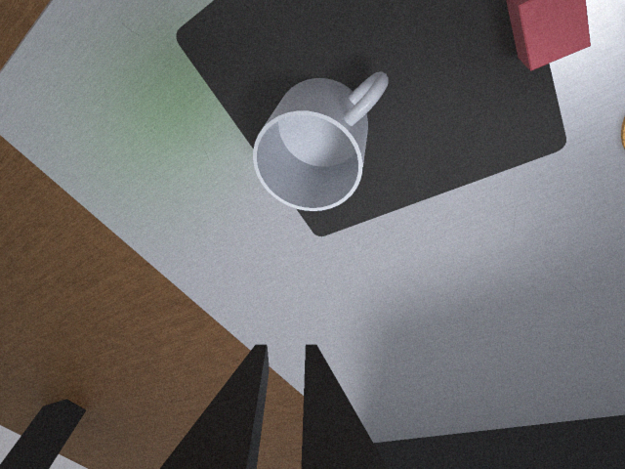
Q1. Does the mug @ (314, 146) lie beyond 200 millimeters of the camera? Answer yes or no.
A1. Yes

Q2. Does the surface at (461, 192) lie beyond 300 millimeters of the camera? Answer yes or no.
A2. Yes

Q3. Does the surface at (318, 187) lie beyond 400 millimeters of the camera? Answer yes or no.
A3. No

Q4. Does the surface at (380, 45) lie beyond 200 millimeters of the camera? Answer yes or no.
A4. Yes

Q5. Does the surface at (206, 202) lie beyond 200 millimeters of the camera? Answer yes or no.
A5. Yes

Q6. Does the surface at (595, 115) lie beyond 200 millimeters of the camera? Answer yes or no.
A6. Yes

